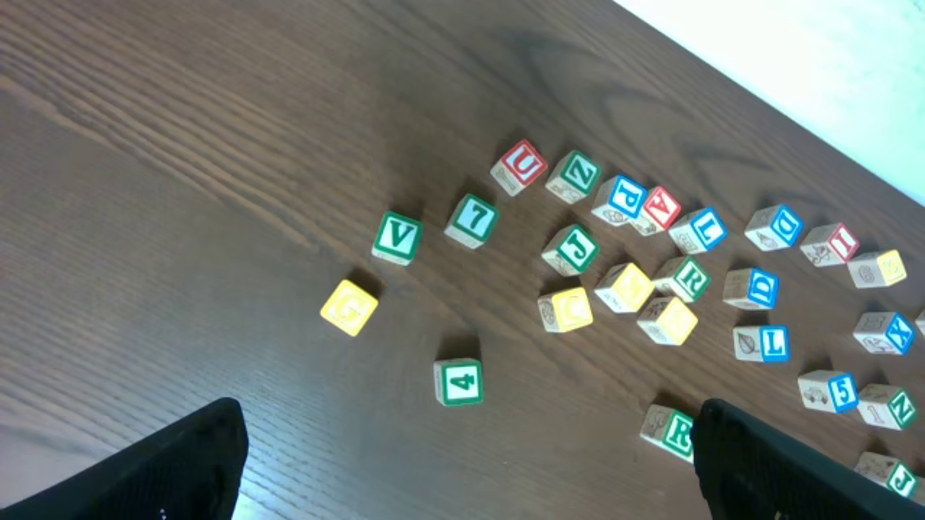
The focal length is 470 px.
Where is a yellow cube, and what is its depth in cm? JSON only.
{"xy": [349, 309], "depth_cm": 33.1}
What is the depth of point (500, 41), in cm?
42.3
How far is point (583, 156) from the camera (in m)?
0.394
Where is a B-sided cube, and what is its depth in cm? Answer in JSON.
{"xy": [625, 288], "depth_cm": 38.6}
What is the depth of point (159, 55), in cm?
35.3
